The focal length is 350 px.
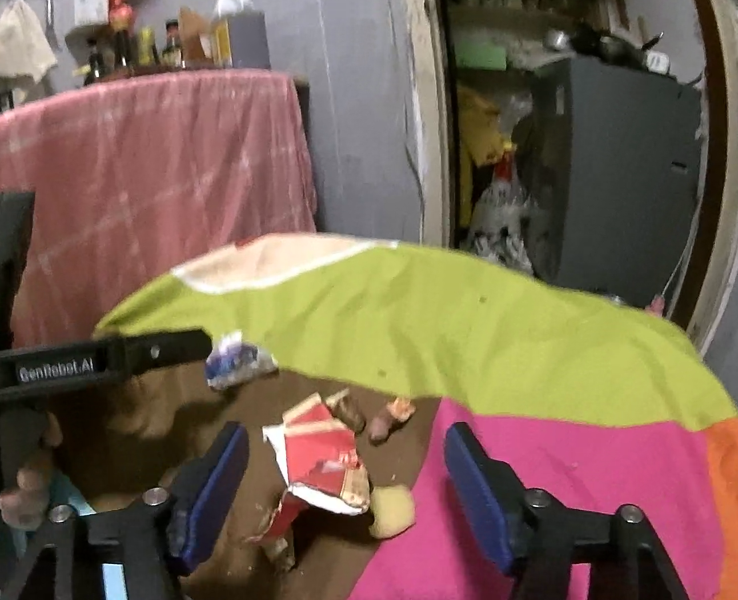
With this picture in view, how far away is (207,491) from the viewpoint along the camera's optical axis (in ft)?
0.230

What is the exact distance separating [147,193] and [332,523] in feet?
1.145

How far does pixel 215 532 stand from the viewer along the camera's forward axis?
2.65 inches

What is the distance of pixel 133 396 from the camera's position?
18.5 cm

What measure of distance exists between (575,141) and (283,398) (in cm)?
99.2

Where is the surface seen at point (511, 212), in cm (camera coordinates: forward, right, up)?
(142.3, 62.6, 39.0)

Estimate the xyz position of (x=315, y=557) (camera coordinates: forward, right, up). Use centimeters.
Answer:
(10.8, -1.9, -9.9)

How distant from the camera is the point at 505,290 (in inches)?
10.66

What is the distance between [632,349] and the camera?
7.00 inches

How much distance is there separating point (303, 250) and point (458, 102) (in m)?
1.348

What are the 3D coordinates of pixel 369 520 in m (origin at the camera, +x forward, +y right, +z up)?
(0.123, 0.002, -0.089)

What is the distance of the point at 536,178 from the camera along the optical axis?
1.234 m

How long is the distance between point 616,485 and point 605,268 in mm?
1039

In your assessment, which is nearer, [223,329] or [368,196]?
[223,329]

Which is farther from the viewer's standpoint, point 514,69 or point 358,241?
point 514,69

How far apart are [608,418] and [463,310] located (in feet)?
0.433

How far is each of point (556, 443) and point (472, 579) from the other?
0.262ft

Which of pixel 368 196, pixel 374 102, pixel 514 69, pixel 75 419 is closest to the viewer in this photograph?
pixel 75 419

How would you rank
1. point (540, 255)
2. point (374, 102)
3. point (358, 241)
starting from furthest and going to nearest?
point (540, 255)
point (374, 102)
point (358, 241)

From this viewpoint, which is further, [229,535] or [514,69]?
[514,69]

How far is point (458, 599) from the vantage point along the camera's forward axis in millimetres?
89

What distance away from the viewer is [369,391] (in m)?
0.193

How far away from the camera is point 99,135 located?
0.230m
